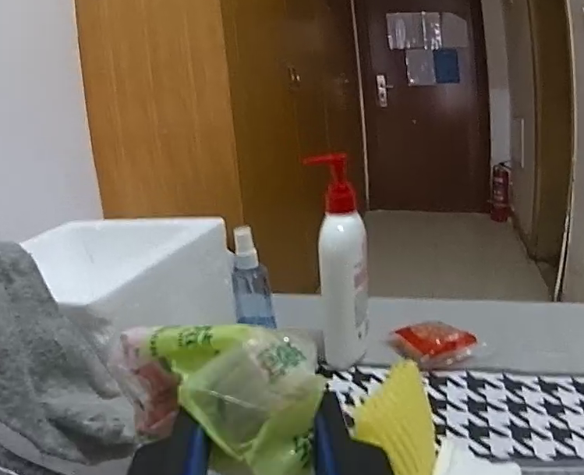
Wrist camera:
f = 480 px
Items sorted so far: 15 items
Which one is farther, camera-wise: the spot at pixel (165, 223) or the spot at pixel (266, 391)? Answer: the spot at pixel (165, 223)
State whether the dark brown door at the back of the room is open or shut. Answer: The dark brown door is shut.
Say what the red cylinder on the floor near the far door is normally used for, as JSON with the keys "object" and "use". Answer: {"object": "fire extinguisher", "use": "putting out small fires"}
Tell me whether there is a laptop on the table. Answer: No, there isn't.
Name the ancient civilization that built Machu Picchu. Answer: Machu Picchu was built by the Inca.
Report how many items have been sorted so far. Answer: 15 items
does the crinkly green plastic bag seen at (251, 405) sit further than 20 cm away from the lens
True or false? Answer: false
